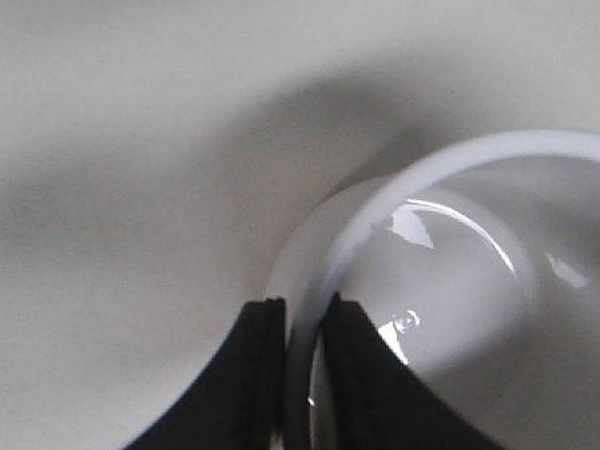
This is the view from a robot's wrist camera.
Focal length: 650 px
Where along the depth axis is pixel x=64, y=437, counting from the camera in cm? Round it. 18 cm
What's the camera depth reading for pixel x=438, y=322 in cm? Round it. 19 cm
Pixel x=35, y=94 — depth in cm? Round it. 18 cm
Out of pixel x=195, y=314 and pixel x=483, y=176, which one is the farther away? pixel x=195, y=314
How far off is pixel x=19, y=286 from whoever took this picture in cm? Round it. 18 cm
What depth does the camera see pixel x=154, y=365 at in cm? Round it. 18 cm
